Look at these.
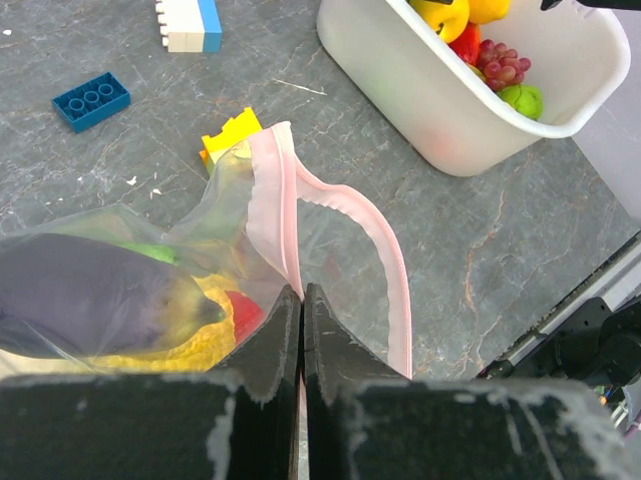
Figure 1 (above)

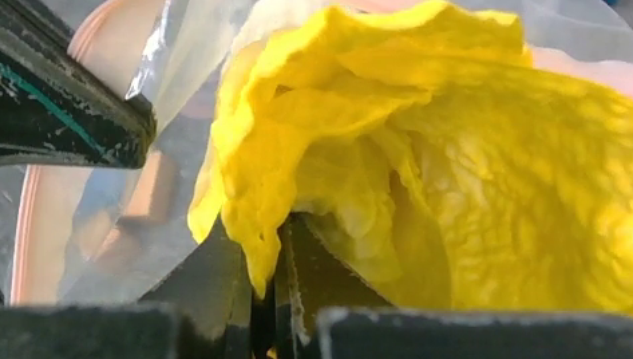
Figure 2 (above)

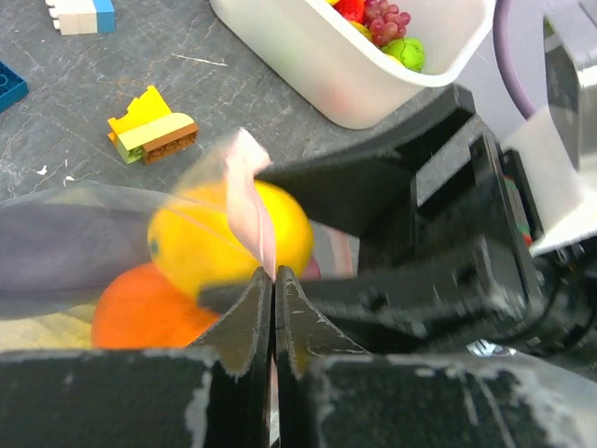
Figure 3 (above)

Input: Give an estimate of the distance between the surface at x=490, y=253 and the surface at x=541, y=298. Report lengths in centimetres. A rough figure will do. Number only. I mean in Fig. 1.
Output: 9
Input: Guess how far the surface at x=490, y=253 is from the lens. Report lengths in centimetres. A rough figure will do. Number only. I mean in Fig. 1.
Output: 54
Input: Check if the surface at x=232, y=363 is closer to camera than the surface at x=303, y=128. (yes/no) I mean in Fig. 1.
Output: Yes.
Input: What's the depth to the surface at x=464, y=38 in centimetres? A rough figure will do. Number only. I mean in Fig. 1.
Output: 58
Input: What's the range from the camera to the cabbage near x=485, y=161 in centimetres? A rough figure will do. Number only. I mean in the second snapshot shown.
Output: 14
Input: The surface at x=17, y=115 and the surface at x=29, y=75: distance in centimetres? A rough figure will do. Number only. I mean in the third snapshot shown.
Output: 5
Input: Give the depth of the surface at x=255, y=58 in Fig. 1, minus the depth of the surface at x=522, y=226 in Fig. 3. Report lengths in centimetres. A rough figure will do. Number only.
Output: 37
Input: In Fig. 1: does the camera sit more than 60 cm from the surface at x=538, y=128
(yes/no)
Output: No.
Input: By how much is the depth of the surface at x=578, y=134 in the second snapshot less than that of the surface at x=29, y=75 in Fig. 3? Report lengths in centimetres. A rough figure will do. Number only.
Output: 28
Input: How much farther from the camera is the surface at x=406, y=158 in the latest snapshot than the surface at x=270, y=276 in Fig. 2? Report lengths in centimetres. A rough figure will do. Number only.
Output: 10
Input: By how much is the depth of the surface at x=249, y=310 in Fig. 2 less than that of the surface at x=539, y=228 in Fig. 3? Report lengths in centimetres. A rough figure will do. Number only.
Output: 7
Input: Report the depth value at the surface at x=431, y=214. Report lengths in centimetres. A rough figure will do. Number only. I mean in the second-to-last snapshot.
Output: 14
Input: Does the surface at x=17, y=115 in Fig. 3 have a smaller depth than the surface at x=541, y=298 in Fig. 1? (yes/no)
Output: Yes.
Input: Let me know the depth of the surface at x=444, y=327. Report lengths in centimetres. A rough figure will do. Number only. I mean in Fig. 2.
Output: 3
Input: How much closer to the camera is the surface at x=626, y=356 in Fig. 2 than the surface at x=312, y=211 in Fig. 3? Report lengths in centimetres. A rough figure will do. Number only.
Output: 19
